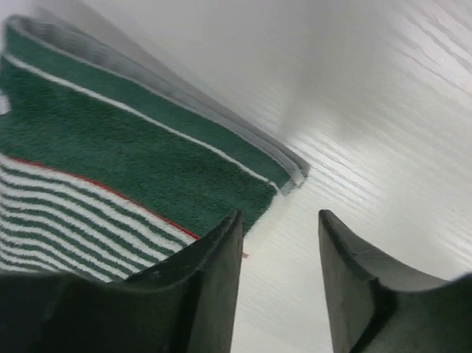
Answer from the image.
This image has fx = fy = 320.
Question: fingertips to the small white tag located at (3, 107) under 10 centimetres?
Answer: no

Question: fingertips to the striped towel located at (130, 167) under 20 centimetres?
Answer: yes

